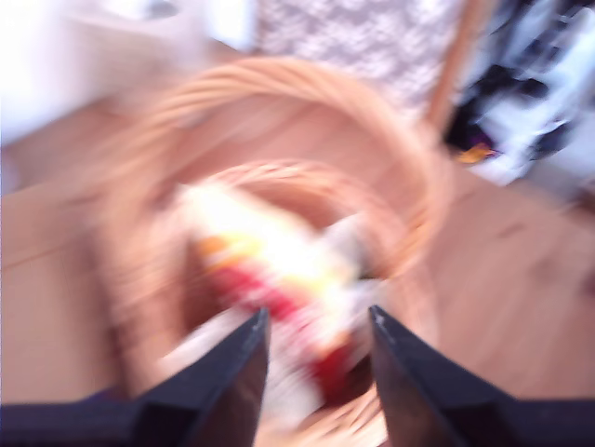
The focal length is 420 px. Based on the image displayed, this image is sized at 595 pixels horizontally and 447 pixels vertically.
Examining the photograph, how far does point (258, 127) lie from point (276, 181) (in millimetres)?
250

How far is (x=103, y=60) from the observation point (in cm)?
49.5

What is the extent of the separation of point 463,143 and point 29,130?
958 mm

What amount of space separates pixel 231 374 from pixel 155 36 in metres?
0.451

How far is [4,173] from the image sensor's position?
1.559 ft

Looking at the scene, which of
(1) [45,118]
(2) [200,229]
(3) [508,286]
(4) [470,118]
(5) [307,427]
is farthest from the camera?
(4) [470,118]

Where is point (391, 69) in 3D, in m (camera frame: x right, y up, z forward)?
(0.109, 0.197, 0.524)

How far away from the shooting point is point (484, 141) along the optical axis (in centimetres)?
107.6

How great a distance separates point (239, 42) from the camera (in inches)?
26.16

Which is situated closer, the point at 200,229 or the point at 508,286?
the point at 200,229

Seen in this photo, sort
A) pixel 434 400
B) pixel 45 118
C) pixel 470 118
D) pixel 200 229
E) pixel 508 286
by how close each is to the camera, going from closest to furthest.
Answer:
pixel 434 400
pixel 200 229
pixel 508 286
pixel 45 118
pixel 470 118

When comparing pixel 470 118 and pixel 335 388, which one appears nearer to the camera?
pixel 335 388

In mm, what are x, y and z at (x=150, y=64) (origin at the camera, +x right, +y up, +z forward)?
(-175, 186, 480)

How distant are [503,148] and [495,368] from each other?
33.12 inches

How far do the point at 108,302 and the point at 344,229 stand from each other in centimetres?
22.8

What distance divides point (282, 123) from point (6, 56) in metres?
0.325

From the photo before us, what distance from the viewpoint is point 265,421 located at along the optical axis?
0.227 meters

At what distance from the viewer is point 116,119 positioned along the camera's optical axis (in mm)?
544

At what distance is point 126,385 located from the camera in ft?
1.103

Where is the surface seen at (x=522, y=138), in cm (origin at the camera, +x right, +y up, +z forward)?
(55.3, 22.9, 107.3)

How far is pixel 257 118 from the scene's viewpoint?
0.561 metres

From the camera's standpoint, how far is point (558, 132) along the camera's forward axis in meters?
1.232

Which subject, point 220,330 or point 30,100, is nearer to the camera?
point 220,330
